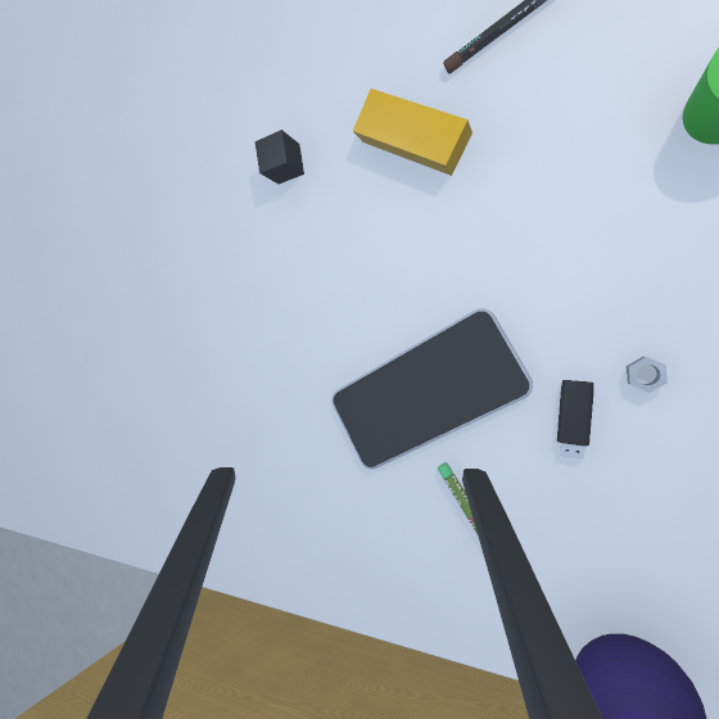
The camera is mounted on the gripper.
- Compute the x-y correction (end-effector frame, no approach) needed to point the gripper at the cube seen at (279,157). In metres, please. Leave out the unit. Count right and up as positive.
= (-0.058, 0.074)
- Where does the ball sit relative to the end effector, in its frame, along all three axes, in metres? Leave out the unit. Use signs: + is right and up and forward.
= (0.154, -0.165, 0.011)
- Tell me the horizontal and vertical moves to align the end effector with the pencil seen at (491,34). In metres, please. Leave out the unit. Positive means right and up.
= (0.097, 0.151)
